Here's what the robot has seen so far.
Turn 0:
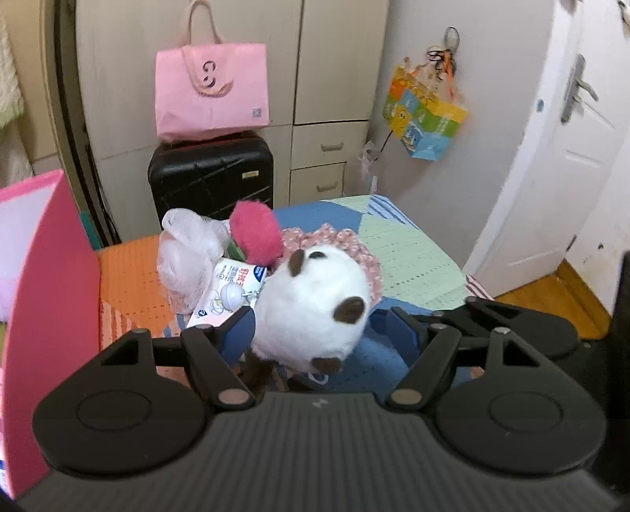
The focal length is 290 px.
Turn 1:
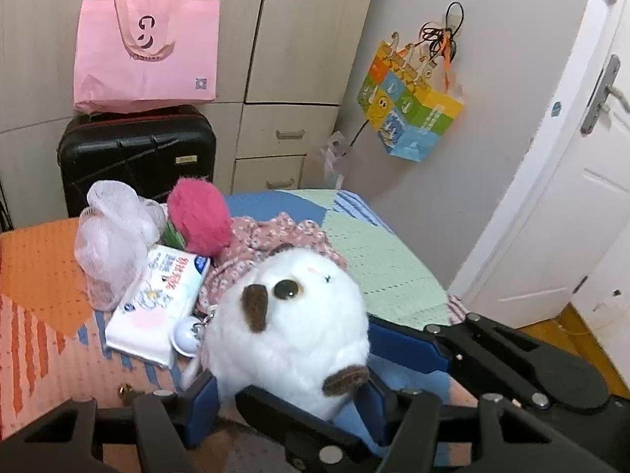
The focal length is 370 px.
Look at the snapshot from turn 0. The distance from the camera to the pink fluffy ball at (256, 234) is 22.5 cm.
